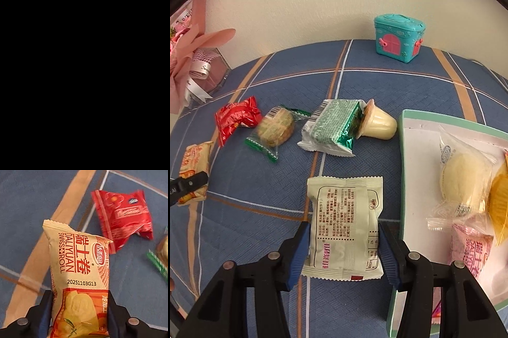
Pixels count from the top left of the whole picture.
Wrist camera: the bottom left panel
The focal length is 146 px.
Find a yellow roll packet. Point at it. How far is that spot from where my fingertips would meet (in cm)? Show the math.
Where the fingertips would meet: pixel (76, 295), depth ≈ 13.1 cm
Yellow roll packet: pixel (79, 281), depth ≈ 9.3 cm
Forward = object depth - fingertip depth = 9.3 - 13.1 = -3.8 cm
Right of the fingertips ≈ 0.2 cm
Down from the fingertips ≈ -1.9 cm
Distance = √(forward² + right² + down²) = √((-3.8)² + 0.2² + (-1.9)²) = 4.3 cm
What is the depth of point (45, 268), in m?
0.161
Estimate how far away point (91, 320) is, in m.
0.087
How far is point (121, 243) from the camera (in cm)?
15.7
